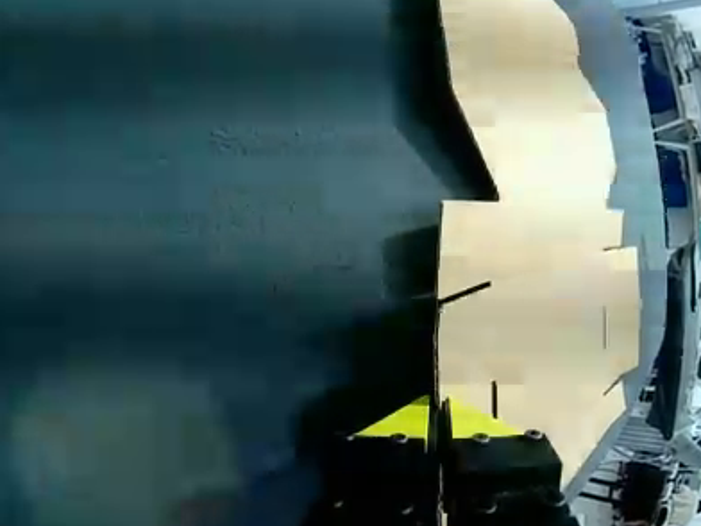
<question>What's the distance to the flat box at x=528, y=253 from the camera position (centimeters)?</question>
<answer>About 18.0cm</answer>
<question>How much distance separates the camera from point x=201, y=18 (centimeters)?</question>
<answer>About 9.1cm</answer>
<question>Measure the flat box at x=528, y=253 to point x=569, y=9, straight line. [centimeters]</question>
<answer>About 30.1cm</answer>
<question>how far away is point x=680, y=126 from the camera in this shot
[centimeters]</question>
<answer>About 270.8cm</answer>
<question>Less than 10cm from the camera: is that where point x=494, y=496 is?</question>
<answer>Yes</answer>
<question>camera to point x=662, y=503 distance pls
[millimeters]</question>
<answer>About 1197mm</answer>
